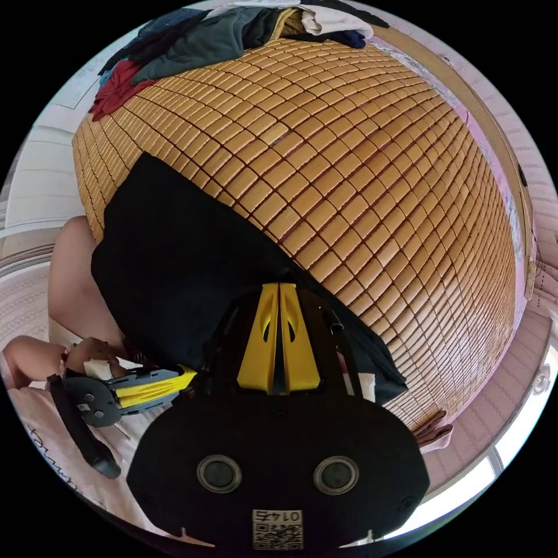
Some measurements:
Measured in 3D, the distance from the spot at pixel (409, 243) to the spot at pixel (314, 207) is 7 inches.
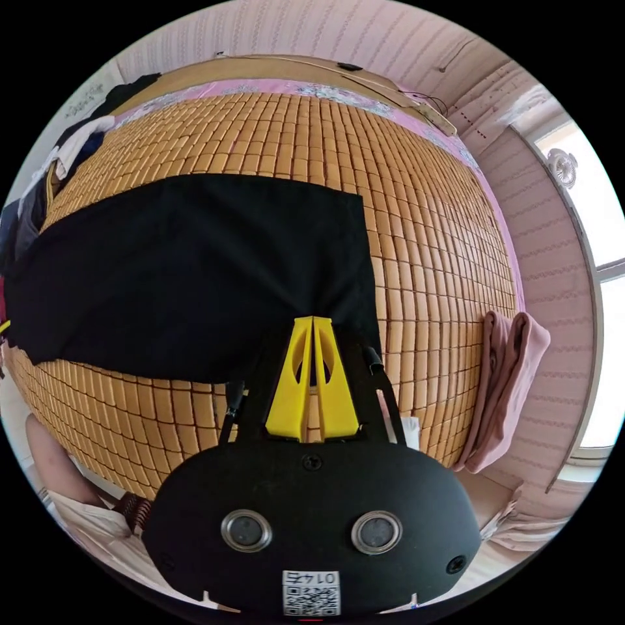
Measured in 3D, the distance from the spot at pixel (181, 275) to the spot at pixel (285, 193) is 7 inches.
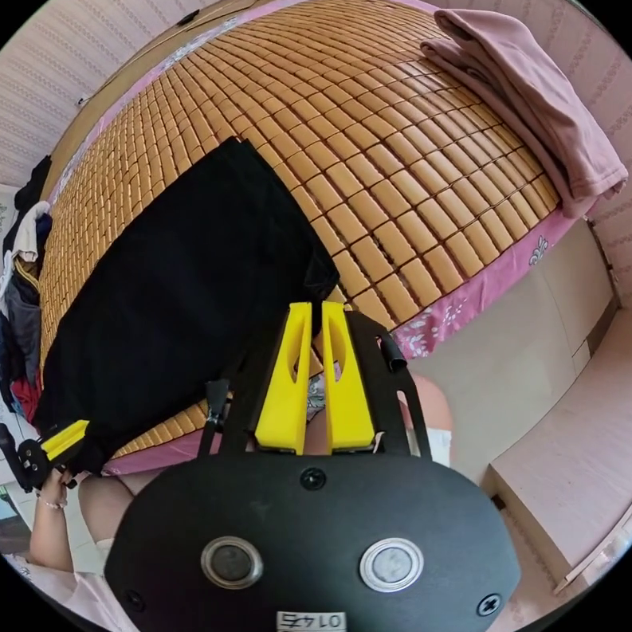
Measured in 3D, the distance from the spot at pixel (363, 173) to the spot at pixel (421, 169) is 3 inches.
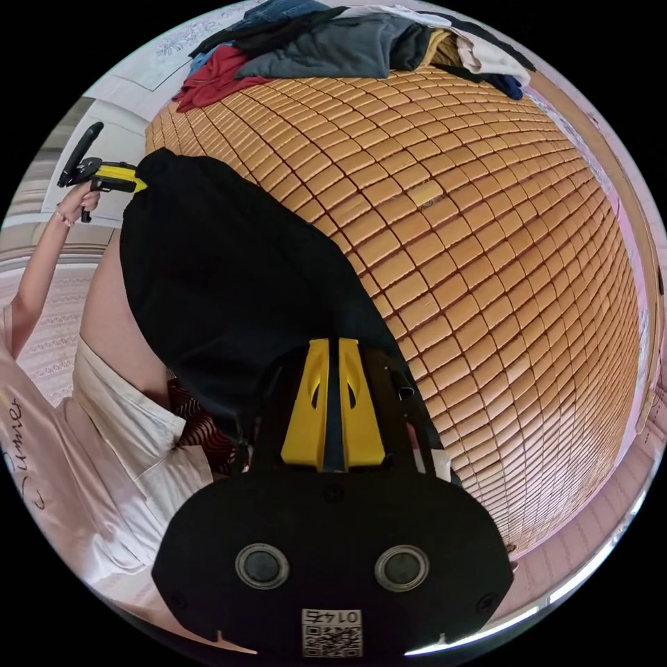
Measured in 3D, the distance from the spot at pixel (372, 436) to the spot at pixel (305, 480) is 1 inch.
